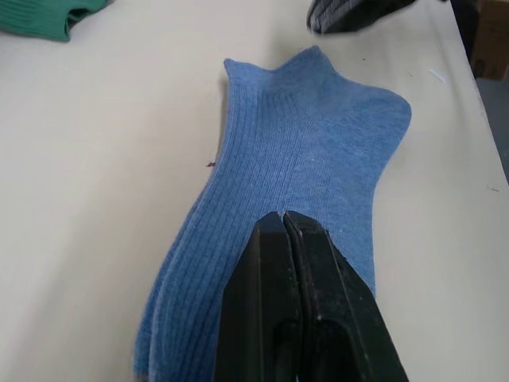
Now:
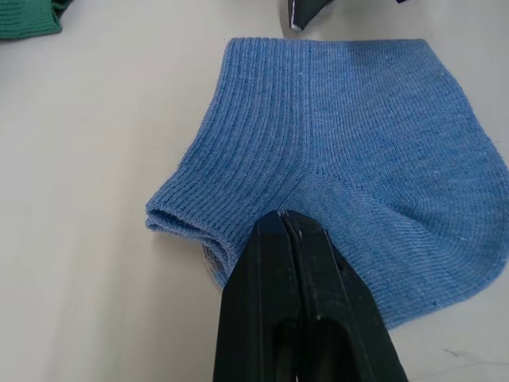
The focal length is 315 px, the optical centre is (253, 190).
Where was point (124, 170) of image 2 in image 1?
[86, 195]
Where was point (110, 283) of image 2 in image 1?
[39, 303]
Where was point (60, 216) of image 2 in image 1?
[10, 223]
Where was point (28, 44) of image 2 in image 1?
[31, 43]
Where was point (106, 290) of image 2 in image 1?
[33, 308]
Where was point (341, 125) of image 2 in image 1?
hidden
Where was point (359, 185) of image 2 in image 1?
hidden
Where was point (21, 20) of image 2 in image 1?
[32, 20]
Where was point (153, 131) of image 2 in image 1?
[125, 165]
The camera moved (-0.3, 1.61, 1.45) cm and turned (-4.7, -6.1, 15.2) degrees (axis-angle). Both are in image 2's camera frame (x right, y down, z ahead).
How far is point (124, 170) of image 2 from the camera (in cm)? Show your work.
In image 1: (86, 195)
Lens distortion: small
Without the rotation = (86, 195) rotated by (4.7, 6.1, -15.2) degrees = (130, 207)
Disparity in y = 207 − 170 = 37 px
Pixels from centre = 207 − 190 = 17 px
Depth = (focal length × move down − pixels from centre × move ahead) ÷ disparity = (315 × 1.61 − 17 × 1.45) ÷ 37 = (507.15 − 24.65) ÷ 37 = 482.5 ÷ 37 = 13.0 cm
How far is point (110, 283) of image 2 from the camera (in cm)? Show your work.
In image 1: (39, 303)
Lens distortion: small
Without the rotation = (39, 303) rotated by (4.7, 6.1, -15.2) degrees = (120, 312)
Disparity in y = 312 − 283 = 29 px
Pixels from centre = 312 − 190 = 122 px
Depth = (focal length × move down − pixels from centre × move ahead) ÷ disparity = (315 × 1.61 − 122 × 1.45) ÷ 29 = (507.15 − 176.9) ÷ 29 = 330.25 ÷ 29 = 11.4 cm
